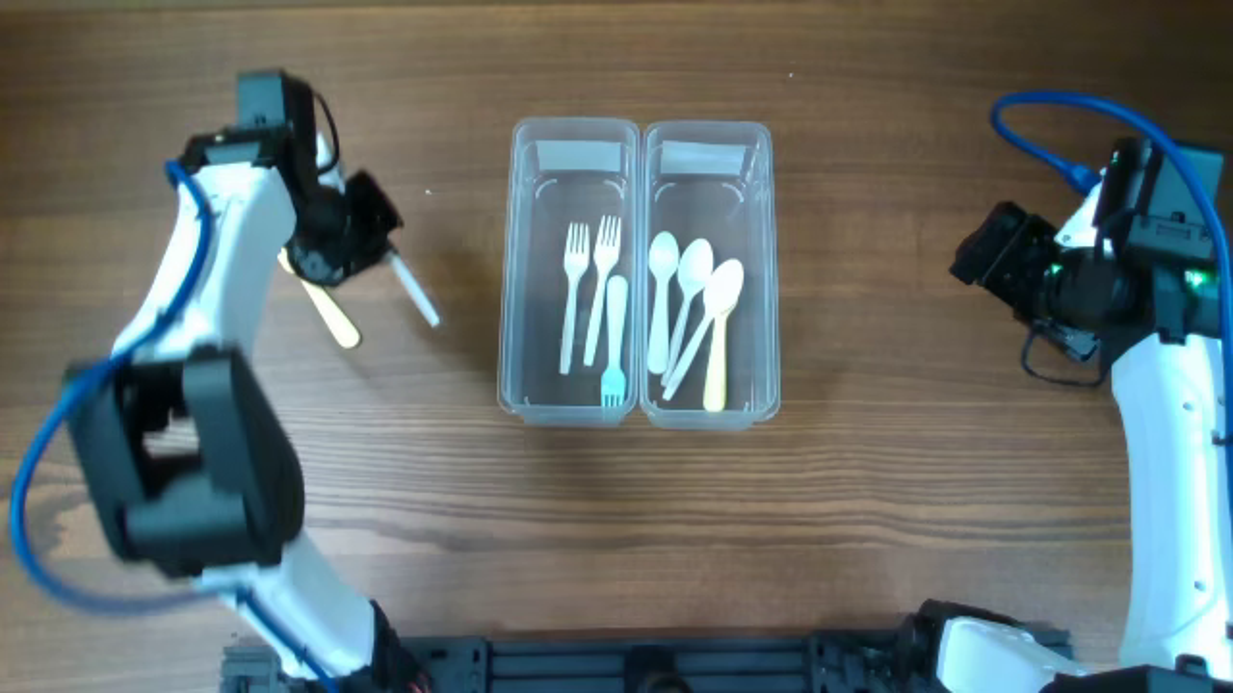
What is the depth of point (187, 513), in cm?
47.6
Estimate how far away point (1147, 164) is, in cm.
54.6
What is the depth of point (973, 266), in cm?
68.2
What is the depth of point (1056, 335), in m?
0.66
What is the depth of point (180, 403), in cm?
49.3
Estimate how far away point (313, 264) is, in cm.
78.7
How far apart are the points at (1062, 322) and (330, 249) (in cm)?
57.8
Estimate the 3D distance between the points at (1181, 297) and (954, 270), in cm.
21.5
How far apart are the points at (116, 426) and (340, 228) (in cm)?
31.8
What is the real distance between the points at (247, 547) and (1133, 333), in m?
0.51
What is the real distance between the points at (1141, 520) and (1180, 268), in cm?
14.1
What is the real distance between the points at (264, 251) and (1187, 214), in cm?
57.3
